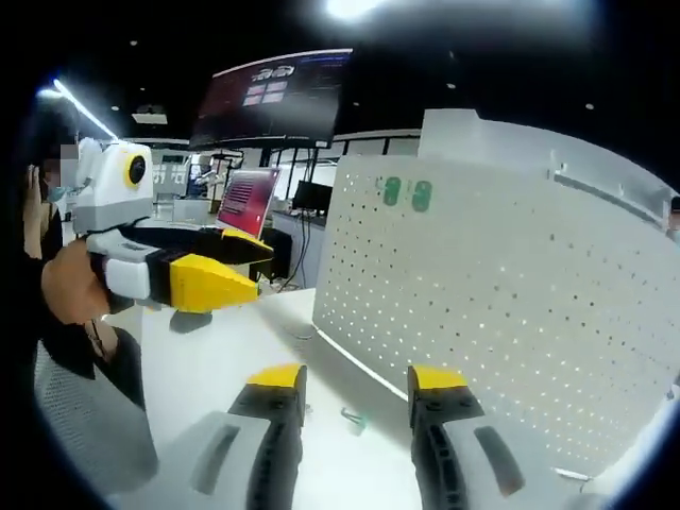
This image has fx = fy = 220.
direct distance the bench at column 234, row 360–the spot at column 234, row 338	0.067 m
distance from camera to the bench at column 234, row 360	0.324 m
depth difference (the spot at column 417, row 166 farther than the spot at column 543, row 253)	0.107 m
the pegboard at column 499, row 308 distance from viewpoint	0.224 m
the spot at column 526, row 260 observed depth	0.200 m
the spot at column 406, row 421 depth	0.273 m
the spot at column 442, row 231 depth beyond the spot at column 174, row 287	0.185 m
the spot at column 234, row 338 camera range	0.382 m
